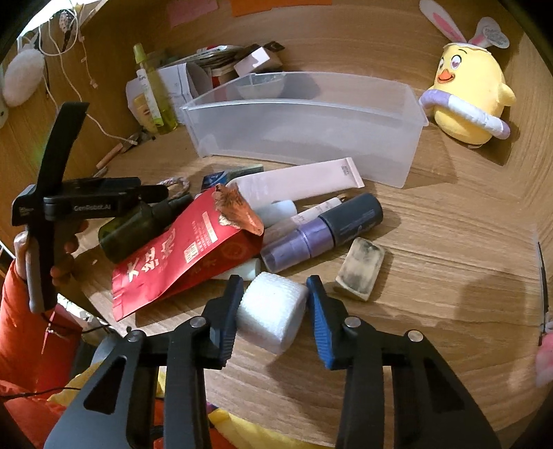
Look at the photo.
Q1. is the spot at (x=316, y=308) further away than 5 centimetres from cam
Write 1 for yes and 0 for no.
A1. 1

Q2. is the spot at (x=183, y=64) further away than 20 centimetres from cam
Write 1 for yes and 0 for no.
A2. 1

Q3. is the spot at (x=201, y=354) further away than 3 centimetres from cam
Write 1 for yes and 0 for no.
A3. 1

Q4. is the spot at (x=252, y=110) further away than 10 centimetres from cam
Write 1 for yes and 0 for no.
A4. 1

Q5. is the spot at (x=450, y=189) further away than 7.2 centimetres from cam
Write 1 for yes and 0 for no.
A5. 1

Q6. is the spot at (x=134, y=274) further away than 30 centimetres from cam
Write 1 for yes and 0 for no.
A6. 0

